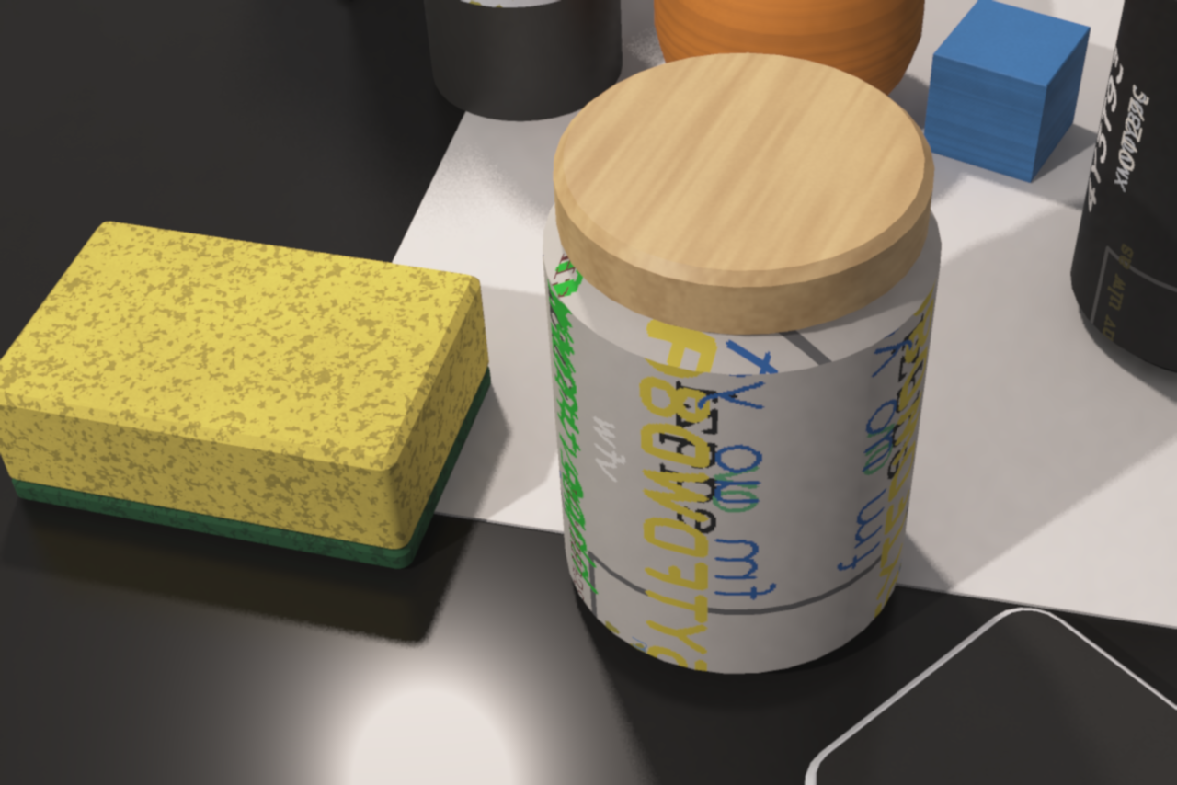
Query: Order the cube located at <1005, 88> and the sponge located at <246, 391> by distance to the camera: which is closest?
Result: Pretty sure it's the sponge.
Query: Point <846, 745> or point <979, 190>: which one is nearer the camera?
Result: Point <846, 745>.
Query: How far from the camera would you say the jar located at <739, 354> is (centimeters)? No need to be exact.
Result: Maybe 31 centimetres.
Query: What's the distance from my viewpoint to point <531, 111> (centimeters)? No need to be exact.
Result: Around 53 centimetres.
